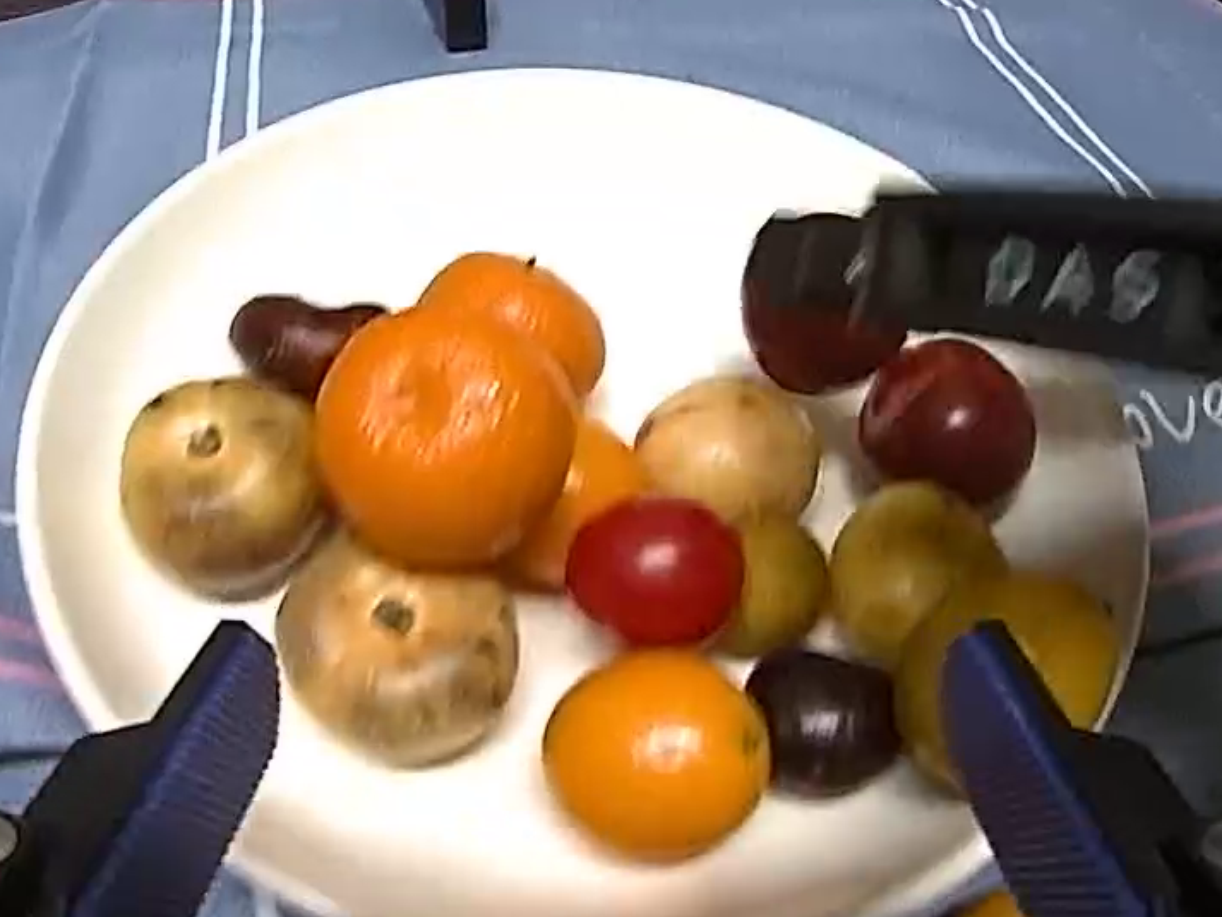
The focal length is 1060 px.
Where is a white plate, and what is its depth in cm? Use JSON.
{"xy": [419, 175], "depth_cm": 29.8}
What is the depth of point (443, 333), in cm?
17.8
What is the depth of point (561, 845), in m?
0.180
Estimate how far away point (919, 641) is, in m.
0.173
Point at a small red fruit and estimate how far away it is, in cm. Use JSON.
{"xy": [653, 573], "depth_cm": 18.3}
